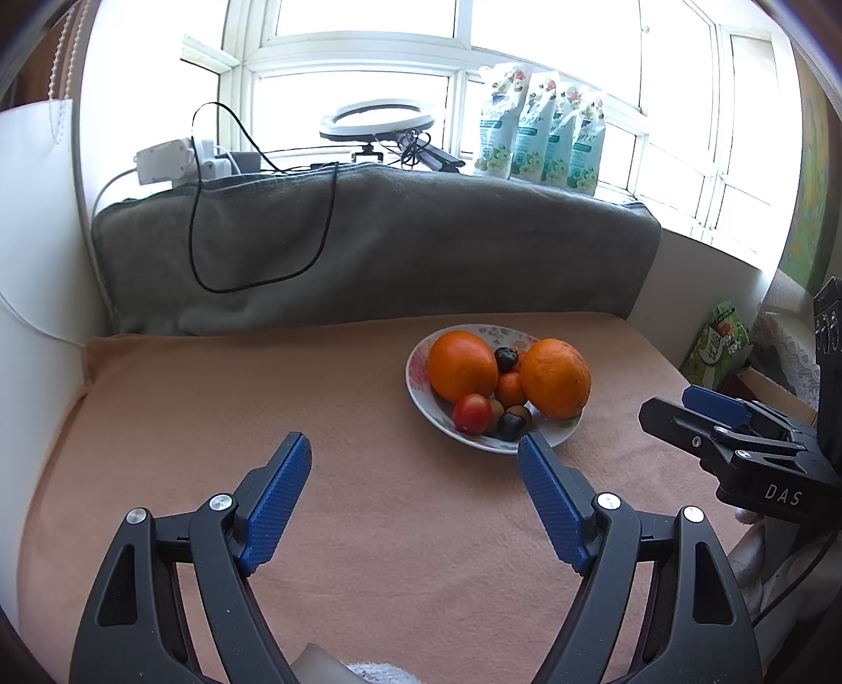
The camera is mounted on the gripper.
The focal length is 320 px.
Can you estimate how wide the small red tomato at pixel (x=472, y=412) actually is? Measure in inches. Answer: For the small red tomato at pixel (x=472, y=412), the width is 1.3 in.
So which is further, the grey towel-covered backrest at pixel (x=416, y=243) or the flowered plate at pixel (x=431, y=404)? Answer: From the camera's viewpoint, the farther of the grey towel-covered backrest at pixel (x=416, y=243) and the flowered plate at pixel (x=431, y=404) is the grey towel-covered backrest.
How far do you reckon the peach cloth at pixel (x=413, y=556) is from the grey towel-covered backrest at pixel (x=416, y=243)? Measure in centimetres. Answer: The real-world distance between the peach cloth at pixel (x=413, y=556) and the grey towel-covered backrest at pixel (x=416, y=243) is approximately 29.2 cm.
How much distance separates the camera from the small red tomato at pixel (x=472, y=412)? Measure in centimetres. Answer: The range from the camera to the small red tomato at pixel (x=472, y=412) is 24.8 cm.
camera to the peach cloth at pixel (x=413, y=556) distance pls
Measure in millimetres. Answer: In this image, the depth of the peach cloth at pixel (x=413, y=556) is roughly 186 mm.
